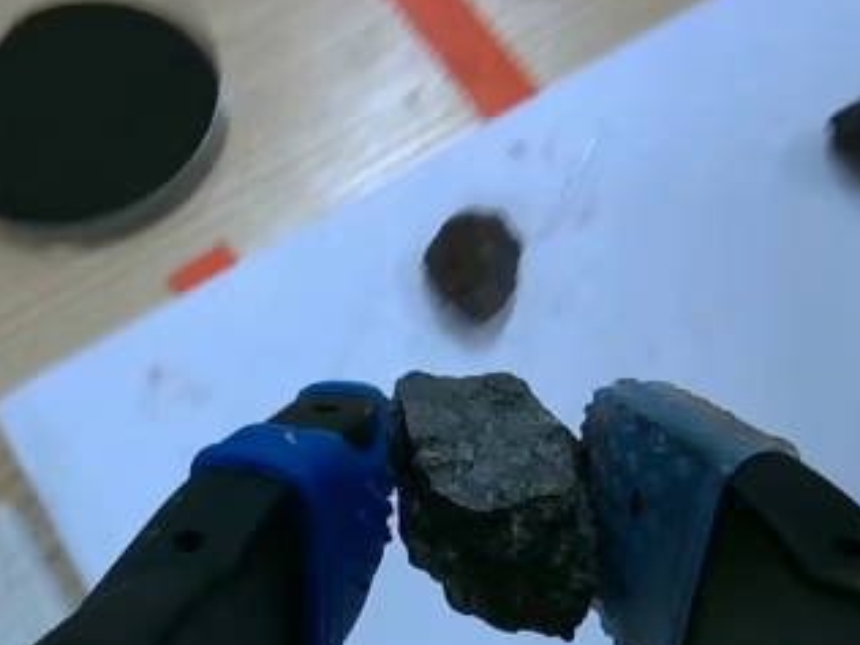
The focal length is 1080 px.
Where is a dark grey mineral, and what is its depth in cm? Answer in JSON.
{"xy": [485, 464], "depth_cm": 12.6}
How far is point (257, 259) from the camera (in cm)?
29.3
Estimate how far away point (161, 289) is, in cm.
29.0
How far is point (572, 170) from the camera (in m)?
0.300
